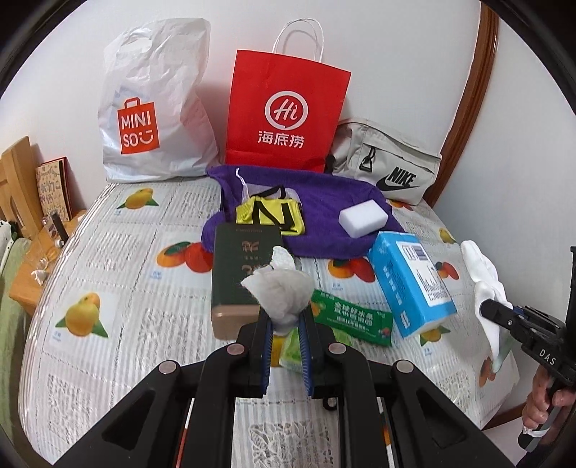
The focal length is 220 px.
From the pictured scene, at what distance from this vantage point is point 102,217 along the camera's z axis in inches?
11.50

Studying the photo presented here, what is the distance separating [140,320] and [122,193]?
28.5cm

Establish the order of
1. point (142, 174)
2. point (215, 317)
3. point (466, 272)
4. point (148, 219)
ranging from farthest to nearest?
1. point (466, 272)
2. point (142, 174)
3. point (148, 219)
4. point (215, 317)

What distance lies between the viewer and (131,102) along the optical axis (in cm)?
23.8

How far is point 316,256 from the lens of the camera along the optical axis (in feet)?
1.056

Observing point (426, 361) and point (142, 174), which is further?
point (142, 174)

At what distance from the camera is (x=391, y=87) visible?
44.3cm

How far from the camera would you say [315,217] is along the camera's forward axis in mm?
398

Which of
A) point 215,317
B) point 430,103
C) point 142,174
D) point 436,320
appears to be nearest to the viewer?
point 215,317

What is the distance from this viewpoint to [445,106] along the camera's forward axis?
1.555 ft

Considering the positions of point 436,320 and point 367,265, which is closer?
point 436,320

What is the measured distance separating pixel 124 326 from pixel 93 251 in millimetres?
144

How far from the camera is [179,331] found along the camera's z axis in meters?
0.213

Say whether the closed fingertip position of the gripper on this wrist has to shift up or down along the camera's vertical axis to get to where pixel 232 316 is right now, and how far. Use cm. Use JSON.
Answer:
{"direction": "down", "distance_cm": 2.3}

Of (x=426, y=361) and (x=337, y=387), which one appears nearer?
(x=337, y=387)

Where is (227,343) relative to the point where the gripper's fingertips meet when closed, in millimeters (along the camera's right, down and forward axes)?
(-61, 66, 88)

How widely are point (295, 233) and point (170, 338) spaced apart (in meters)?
0.227

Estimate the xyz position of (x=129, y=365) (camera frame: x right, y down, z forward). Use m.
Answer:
(-0.163, 0.122, 0.167)

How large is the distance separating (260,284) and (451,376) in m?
0.333

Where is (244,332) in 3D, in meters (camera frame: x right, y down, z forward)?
(-0.017, 0.035, 0.089)

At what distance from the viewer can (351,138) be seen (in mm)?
453

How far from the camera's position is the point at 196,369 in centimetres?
6.8

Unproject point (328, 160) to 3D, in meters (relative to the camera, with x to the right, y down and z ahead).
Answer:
(0.109, -0.225, 0.513)

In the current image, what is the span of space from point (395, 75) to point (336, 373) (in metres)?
0.700

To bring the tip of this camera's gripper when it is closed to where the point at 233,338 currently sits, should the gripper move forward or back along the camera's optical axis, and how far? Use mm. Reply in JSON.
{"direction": "forward", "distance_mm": 88}

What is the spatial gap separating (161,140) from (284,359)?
0.380 meters

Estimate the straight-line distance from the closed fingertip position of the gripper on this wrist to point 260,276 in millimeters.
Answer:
26
